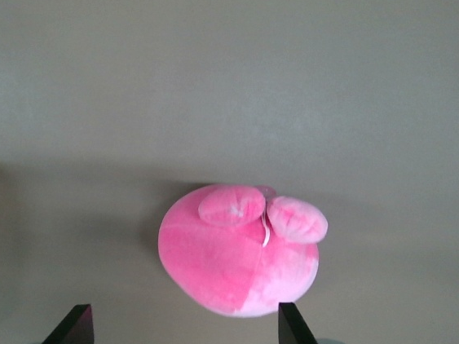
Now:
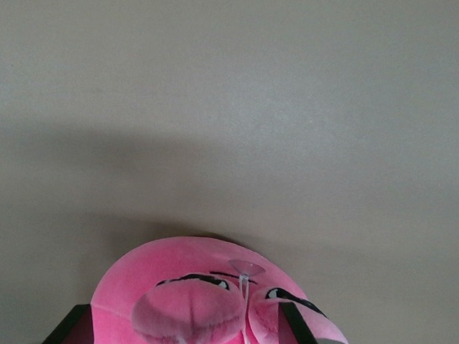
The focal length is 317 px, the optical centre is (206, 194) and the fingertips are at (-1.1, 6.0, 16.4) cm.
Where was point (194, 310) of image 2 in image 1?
[237, 193]
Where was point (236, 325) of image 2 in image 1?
[260, 206]
